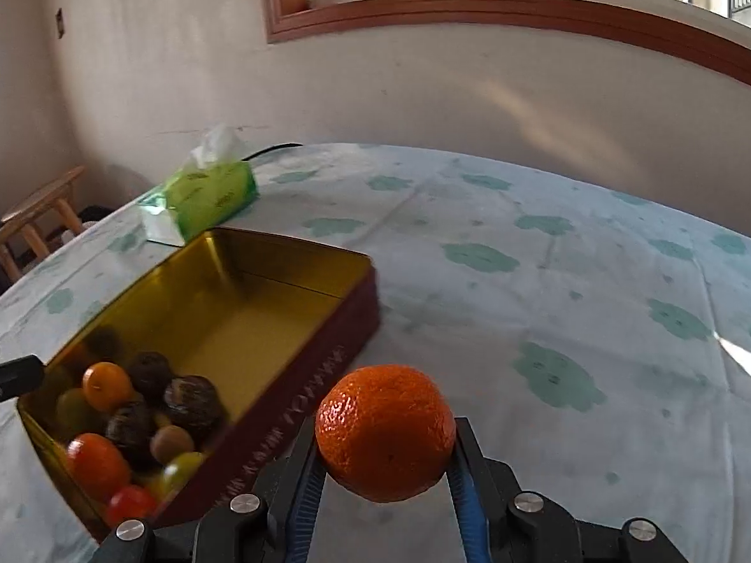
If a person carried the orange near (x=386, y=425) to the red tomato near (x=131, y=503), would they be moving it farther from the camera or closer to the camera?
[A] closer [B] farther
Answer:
[B] farther
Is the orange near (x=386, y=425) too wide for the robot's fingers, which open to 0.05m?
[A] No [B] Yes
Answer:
[A] No
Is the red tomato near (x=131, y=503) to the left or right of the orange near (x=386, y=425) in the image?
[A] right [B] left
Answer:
[B] left
